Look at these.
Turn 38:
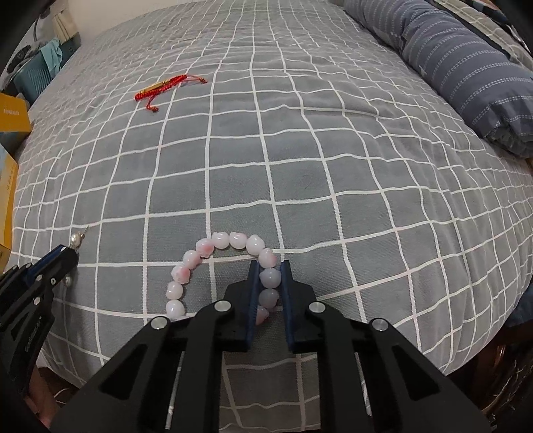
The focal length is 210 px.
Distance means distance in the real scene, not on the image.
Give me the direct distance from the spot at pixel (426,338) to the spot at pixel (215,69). 39.0 cm
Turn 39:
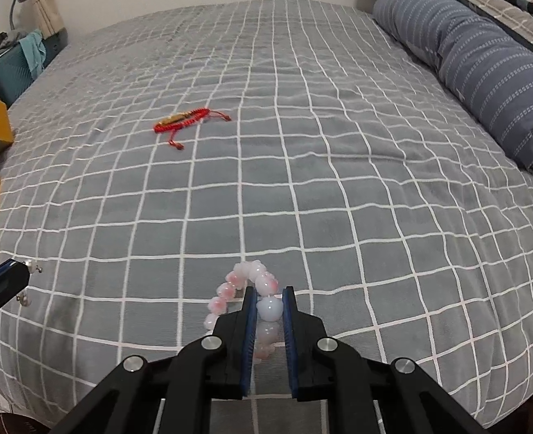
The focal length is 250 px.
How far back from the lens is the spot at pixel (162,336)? 15.3 cm
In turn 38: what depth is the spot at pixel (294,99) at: 20.0 cm
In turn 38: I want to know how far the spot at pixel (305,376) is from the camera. 9.8 cm
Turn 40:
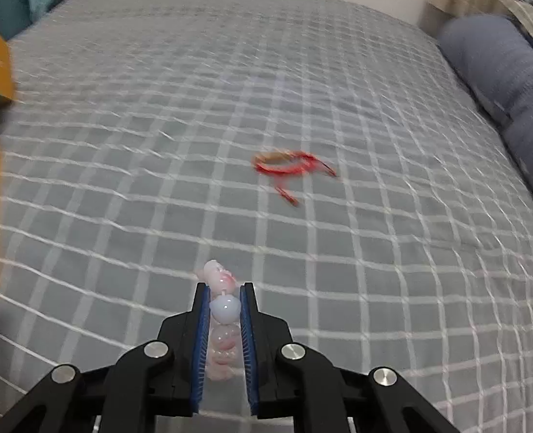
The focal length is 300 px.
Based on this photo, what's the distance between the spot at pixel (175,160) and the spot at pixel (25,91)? 40.6 cm
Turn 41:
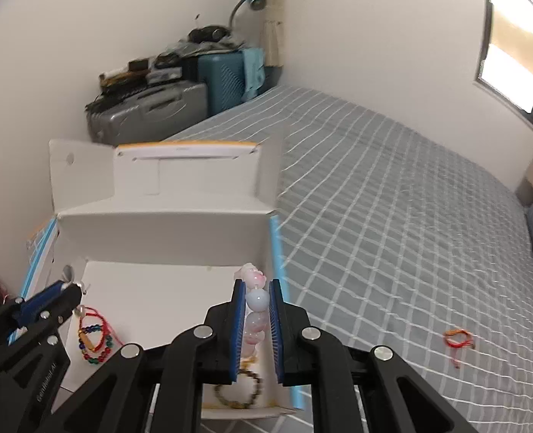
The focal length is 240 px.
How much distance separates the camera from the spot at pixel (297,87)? 109.0 cm
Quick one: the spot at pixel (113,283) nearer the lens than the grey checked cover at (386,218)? yes
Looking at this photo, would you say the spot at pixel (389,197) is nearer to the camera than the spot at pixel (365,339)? no
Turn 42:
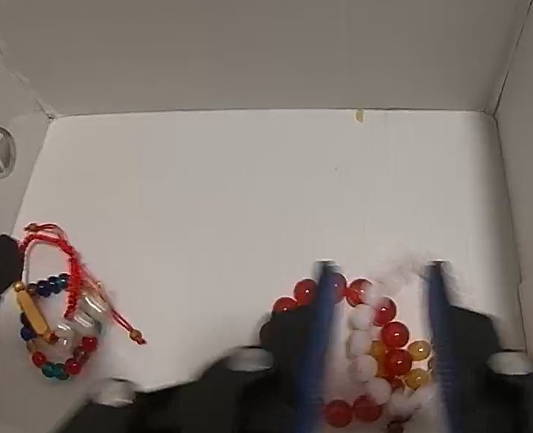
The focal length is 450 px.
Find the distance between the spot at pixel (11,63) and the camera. 26.2 cm
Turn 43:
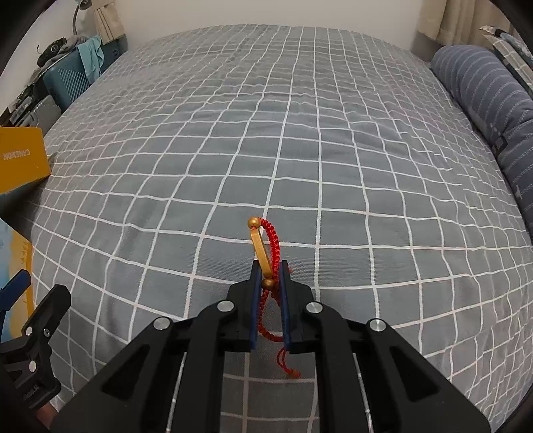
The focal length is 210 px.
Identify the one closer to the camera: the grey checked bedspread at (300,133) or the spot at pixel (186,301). the spot at pixel (186,301)
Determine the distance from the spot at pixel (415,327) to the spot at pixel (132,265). 25.7 cm
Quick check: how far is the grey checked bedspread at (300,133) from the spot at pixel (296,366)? 25.8 cm
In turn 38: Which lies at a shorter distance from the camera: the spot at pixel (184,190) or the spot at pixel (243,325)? the spot at pixel (243,325)
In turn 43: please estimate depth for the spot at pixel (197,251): 16.2 cm
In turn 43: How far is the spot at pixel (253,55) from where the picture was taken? 45.3 cm
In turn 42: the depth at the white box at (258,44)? 22.9 cm
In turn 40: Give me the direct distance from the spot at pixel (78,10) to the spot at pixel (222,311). 117.3 cm
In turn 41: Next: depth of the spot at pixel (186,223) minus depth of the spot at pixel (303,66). -75.1 cm
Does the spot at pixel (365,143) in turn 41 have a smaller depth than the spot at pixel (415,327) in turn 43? no
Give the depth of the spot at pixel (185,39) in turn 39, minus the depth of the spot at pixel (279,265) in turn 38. 48.2 cm
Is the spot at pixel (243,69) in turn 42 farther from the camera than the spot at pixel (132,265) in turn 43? yes
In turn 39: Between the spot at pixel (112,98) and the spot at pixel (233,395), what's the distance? 51.5 cm
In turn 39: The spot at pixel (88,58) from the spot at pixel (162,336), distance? 105.7 cm
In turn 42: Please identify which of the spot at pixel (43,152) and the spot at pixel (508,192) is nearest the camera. the spot at pixel (508,192)
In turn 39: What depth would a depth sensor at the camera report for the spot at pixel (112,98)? 38.2 cm
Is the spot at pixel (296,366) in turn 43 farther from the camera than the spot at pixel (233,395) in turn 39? yes
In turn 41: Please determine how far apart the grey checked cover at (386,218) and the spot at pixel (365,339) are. 32.2 cm
